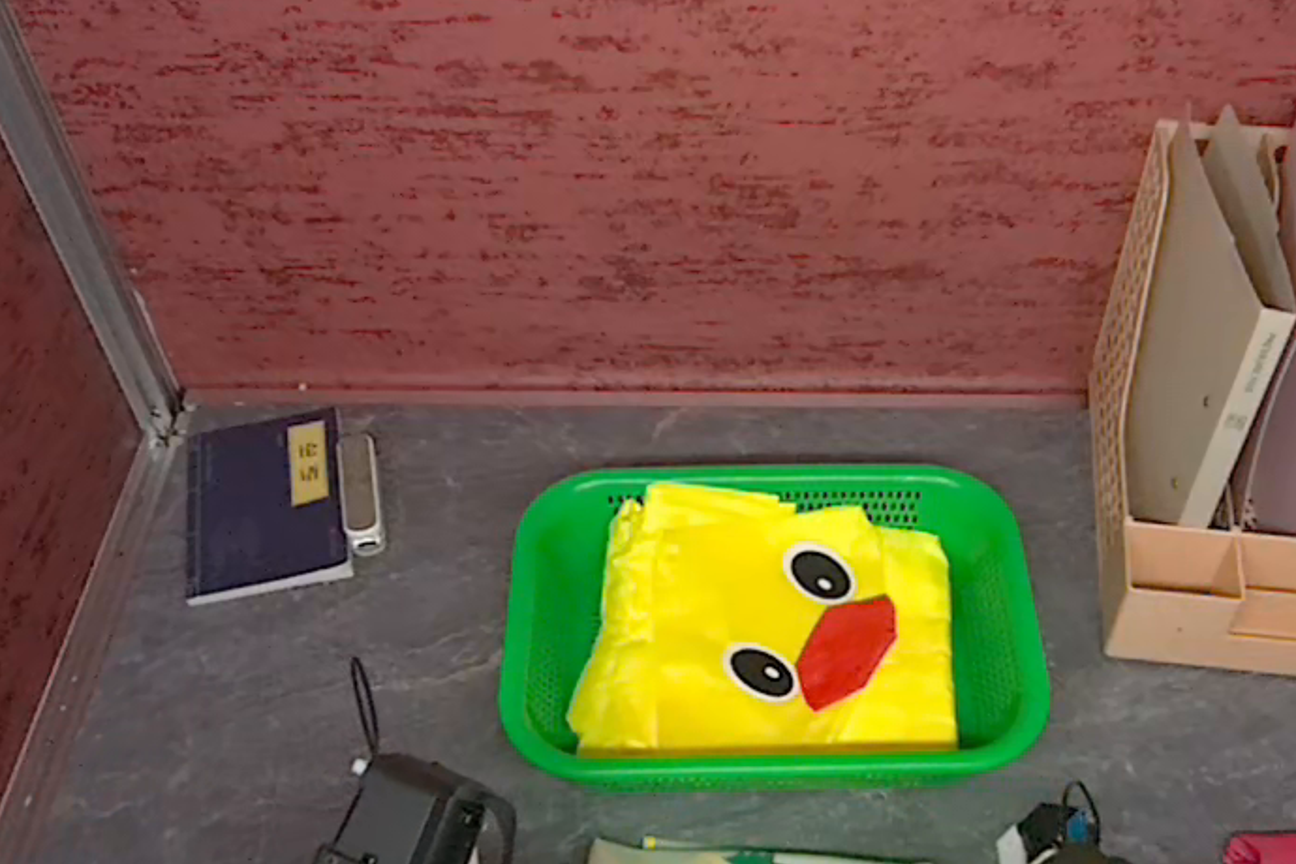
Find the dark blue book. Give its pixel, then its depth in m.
(265, 504), 1.143 m
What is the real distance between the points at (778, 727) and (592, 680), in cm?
14.2
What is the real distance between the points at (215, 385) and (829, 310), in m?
0.573
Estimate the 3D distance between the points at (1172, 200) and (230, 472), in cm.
80.0
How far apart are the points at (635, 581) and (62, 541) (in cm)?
48.1
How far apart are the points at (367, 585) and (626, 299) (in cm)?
32.9
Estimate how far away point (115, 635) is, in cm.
110.1
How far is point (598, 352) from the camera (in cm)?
123.3
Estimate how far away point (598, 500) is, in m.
1.048
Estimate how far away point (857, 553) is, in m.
1.066
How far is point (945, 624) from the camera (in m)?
1.043
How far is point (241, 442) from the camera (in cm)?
119.5
